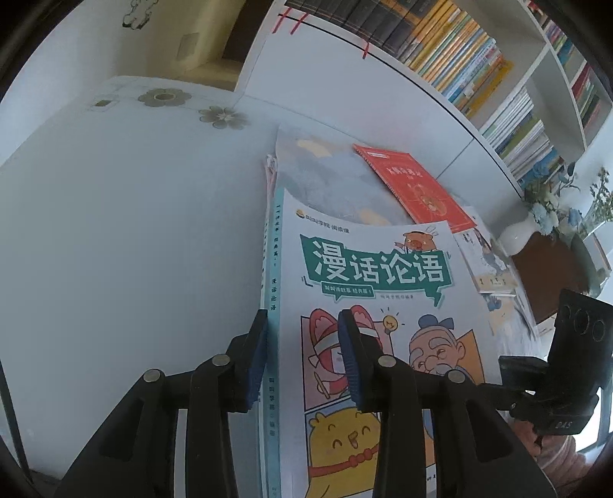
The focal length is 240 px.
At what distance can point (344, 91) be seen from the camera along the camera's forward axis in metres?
0.347

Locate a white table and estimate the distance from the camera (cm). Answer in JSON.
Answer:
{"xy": [115, 238], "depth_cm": 12.5}

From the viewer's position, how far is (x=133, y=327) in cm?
10.4

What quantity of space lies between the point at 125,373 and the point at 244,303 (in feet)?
0.287

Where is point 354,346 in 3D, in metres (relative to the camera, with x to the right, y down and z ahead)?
(0.020, 0.036, 0.089)

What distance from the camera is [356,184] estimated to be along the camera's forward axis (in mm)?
297

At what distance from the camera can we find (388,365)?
0.242 feet

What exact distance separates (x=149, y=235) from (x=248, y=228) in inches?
3.02

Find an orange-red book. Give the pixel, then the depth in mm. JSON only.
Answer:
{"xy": [416, 184], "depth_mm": 371}

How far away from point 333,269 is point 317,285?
0.73 inches

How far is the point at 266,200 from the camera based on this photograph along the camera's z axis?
0.208 metres

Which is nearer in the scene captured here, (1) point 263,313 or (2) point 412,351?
(1) point 263,313

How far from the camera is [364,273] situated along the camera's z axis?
165mm

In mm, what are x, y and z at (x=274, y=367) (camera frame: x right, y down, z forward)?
(-15, 55, 108)

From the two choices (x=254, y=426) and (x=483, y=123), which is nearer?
(x=254, y=426)

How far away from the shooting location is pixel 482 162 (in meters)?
0.448

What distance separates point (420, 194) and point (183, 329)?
15.17 inches

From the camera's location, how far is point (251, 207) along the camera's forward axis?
7.65 inches

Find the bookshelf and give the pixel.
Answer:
(460,65)

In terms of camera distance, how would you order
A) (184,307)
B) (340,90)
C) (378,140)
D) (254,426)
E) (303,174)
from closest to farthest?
(254,426)
(184,307)
(303,174)
(340,90)
(378,140)
